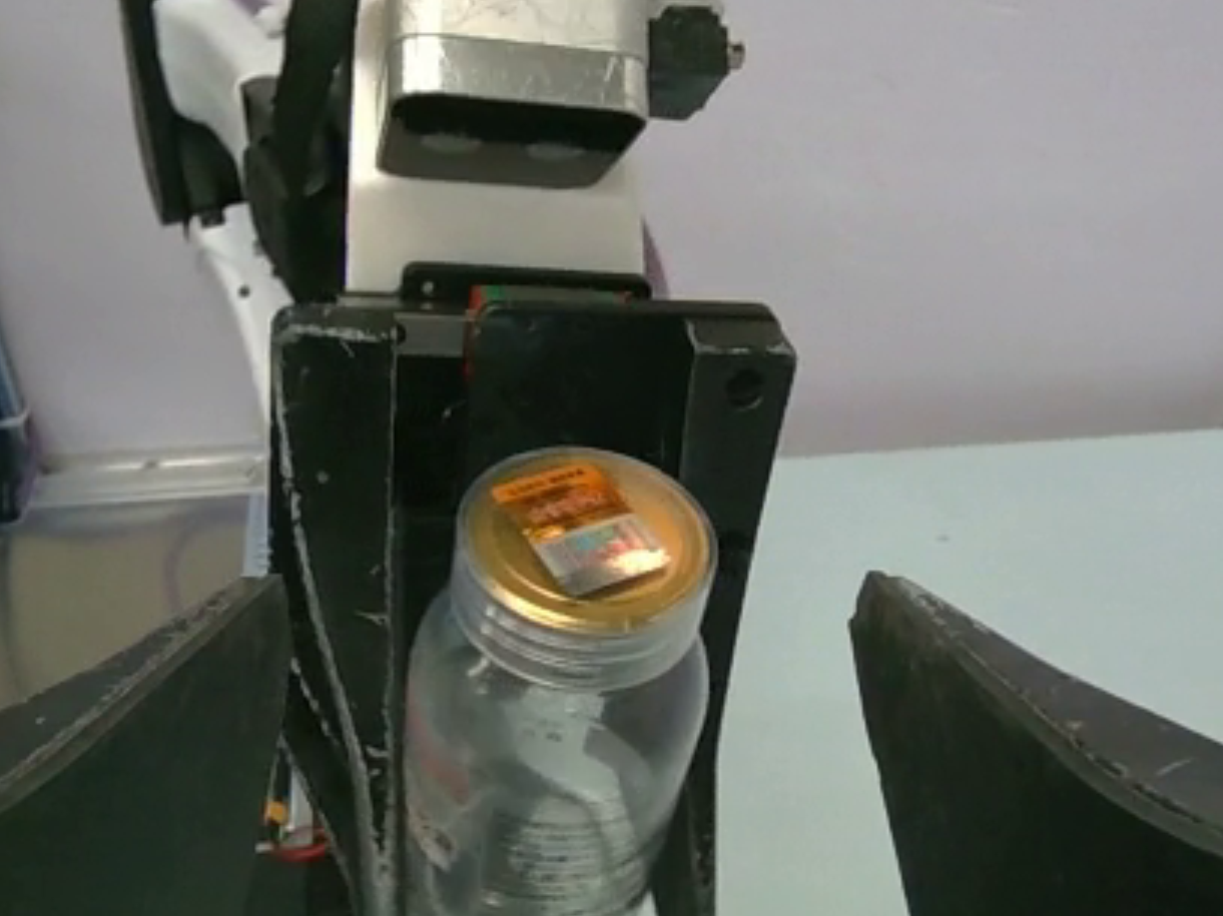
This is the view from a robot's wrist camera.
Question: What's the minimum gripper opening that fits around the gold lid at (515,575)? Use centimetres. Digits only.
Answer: 3.9

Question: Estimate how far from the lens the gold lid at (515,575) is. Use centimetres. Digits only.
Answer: 17.3

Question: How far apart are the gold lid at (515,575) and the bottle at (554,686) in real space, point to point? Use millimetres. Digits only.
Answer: 17

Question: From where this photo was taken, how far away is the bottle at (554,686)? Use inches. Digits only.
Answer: 6.8

